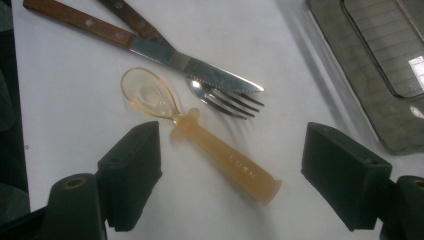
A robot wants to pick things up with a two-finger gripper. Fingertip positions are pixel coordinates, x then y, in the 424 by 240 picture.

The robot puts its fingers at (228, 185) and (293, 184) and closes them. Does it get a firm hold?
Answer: No

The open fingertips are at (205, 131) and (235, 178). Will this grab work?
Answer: No

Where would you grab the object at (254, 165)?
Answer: [[203, 177], [235, 133]]

